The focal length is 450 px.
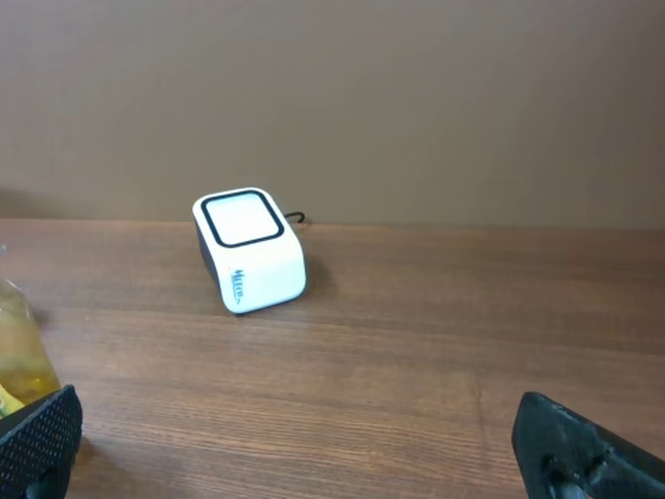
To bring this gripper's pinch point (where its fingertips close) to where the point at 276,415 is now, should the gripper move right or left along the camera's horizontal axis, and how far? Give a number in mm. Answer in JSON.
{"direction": "left", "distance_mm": 34}

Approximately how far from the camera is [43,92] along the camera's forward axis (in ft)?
1.921

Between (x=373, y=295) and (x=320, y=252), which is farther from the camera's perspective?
(x=320, y=252)

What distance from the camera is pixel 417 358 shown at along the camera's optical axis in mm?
386

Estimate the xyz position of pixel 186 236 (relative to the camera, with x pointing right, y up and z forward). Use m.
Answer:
(-0.203, 0.018, 0.611)

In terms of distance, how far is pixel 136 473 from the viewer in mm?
284

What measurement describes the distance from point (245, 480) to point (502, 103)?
483mm

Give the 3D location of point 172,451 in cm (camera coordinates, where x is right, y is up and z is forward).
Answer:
(-11.0, -13.8, 29.9)

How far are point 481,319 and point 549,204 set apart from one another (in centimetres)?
24.6

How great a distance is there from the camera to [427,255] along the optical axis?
549 millimetres

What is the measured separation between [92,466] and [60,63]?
520mm

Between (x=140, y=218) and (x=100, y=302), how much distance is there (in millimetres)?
232

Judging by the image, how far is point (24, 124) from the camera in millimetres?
611

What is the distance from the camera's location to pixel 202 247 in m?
0.469

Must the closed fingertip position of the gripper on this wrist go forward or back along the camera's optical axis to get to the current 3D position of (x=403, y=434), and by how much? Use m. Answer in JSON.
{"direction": "forward", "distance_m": 0.221}

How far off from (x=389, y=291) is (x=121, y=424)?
28.3 centimetres

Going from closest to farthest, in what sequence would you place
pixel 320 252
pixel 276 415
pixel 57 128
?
pixel 276 415 < pixel 320 252 < pixel 57 128

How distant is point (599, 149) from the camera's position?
0.557 m

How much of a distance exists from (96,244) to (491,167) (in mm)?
532

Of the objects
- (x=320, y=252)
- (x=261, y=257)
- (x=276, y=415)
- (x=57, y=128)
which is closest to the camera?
(x=276, y=415)

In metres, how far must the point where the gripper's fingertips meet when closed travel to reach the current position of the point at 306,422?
0.246

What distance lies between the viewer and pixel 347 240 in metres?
0.589

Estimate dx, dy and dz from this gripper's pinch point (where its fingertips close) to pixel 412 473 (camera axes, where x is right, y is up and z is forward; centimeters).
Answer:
(5.8, -10.7, 19.4)

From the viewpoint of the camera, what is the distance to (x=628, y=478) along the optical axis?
0.067 meters

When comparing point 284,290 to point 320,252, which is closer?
point 284,290

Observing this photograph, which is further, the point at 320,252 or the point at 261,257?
the point at 320,252

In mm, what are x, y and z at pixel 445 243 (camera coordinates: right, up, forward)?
(141, 8, 578)
